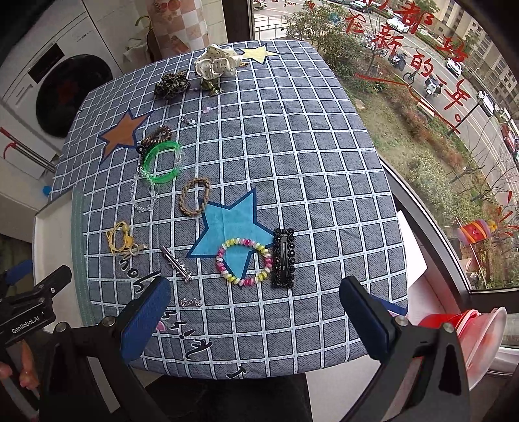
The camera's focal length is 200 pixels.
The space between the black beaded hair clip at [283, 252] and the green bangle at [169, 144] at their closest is 7 inches.
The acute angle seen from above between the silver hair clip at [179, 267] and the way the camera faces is 42 deg.
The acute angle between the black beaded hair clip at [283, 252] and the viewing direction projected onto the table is 5 deg.
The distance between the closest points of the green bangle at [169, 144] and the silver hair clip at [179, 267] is 4 inches.
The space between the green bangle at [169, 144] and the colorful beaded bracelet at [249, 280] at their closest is 5 inches.
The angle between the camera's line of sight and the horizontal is 73 deg.
